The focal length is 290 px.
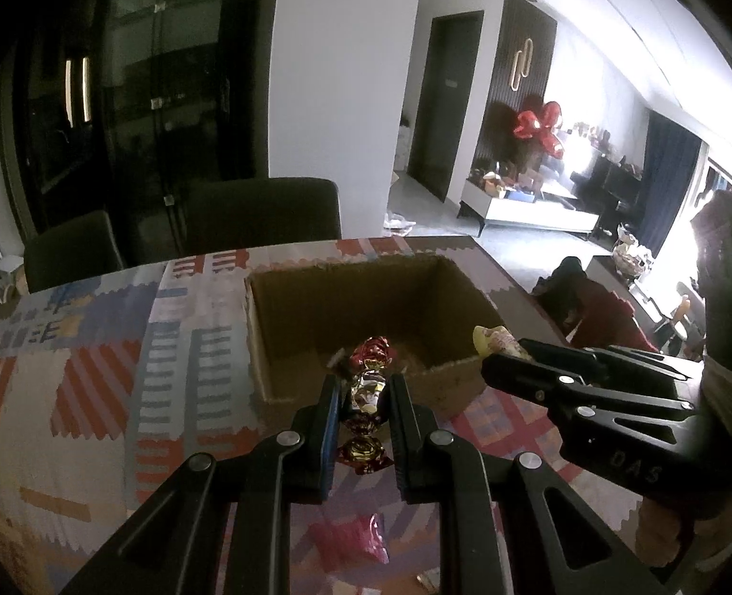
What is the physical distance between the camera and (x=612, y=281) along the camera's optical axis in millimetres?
1458

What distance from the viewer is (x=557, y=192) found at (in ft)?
8.644

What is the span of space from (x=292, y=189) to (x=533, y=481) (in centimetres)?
67.9

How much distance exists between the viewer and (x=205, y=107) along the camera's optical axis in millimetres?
947

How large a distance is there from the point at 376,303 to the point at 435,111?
325.2 centimetres

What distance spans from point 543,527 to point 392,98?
1451mm

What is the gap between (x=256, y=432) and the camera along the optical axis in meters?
0.305

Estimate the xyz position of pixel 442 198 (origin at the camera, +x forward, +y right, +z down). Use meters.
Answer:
(2.912, 0.811, -1.055)

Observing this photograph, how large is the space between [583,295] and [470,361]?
1.854 ft

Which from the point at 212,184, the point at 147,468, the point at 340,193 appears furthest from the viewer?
the point at 340,193

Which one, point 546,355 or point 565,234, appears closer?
point 546,355

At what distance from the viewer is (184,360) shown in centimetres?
36.2

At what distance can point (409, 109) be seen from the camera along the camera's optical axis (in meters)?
3.062

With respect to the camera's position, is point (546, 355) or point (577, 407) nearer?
point (577, 407)

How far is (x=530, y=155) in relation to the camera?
7.083 feet

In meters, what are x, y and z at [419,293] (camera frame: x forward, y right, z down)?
(0.377, 0.069, -0.005)

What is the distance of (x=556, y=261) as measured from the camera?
7.499ft
